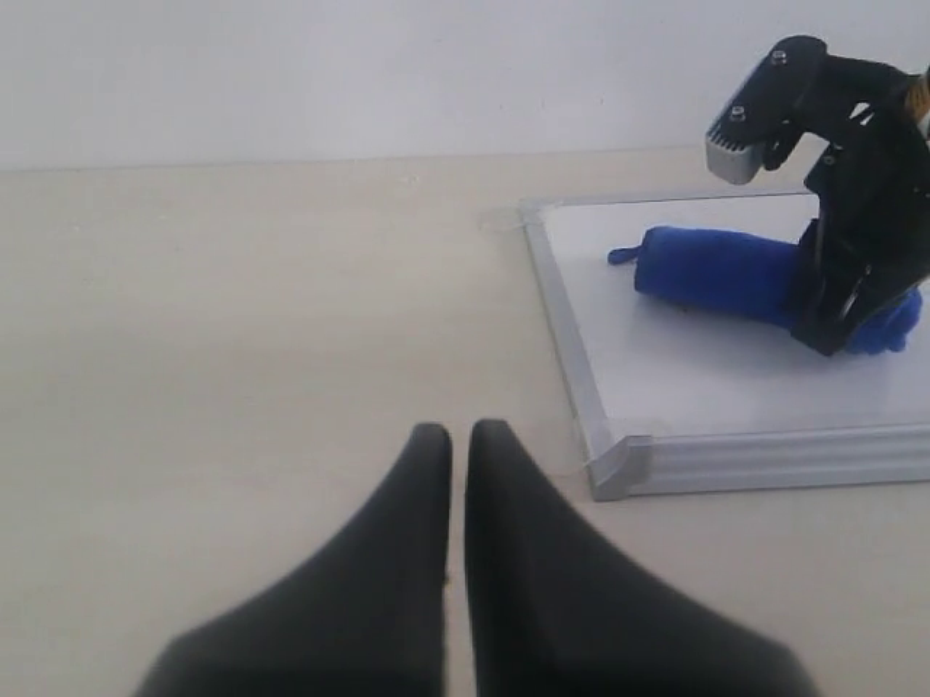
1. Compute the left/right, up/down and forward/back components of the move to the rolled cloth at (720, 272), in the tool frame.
right by 15.0 centimeters, down by 5.2 centimeters and forward by 30.4 centimeters
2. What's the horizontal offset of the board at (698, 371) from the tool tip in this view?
right by 13.0 centimeters
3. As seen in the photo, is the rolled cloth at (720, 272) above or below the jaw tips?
above
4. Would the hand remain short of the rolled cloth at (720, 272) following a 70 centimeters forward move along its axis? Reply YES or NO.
NO
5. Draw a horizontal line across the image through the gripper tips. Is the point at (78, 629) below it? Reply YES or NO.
YES
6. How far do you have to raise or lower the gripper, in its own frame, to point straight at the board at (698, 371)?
down by 9.7 centimeters
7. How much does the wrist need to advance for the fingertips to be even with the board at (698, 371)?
approximately 26.3 centimeters
